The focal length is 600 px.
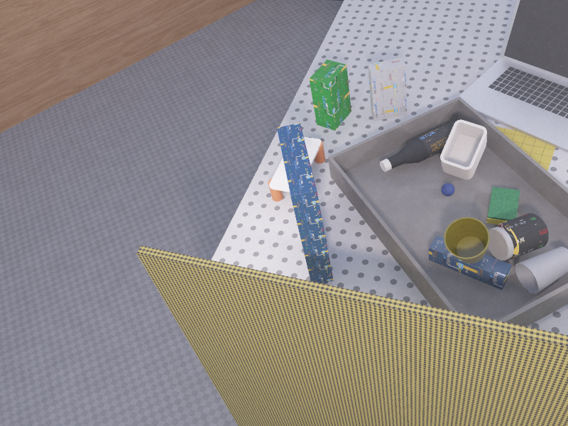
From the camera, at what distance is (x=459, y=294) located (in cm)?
129.8

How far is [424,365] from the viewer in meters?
1.128

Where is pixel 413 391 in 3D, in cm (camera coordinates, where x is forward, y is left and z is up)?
(123.3, -26.7, -36.8)

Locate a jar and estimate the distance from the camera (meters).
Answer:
[517, 236], 1.245 meters

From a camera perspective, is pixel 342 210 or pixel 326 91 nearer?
pixel 342 210

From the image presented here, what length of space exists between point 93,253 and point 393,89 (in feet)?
5.749

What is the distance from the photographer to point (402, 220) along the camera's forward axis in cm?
145.4

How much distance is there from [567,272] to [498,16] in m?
0.993

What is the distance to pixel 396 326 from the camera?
105.2 cm

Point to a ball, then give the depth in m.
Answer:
(448, 189), 1.455 m

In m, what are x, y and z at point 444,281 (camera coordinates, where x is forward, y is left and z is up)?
(1.325, -0.354, -0.152)

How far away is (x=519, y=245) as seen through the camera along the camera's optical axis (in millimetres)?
1245

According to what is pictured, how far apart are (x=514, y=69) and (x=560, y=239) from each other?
0.612m

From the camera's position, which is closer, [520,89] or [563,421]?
[563,421]

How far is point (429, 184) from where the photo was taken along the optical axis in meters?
1.514

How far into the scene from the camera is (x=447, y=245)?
1244mm

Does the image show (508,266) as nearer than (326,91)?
Yes

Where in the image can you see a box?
(305,202)

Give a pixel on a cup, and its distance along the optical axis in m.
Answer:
(542, 270), 1.226 m

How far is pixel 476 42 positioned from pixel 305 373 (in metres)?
1.158

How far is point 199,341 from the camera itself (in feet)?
4.707
